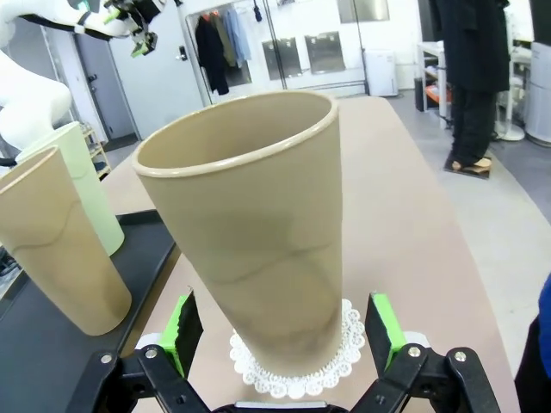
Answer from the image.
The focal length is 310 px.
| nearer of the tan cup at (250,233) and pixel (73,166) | The tan cup at (250,233). |
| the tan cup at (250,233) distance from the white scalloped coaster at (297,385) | 13 centimetres. |
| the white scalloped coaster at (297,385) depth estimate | 18 centimetres. |
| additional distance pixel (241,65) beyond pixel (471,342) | 340 centimetres. |
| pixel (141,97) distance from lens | 394 centimetres. |
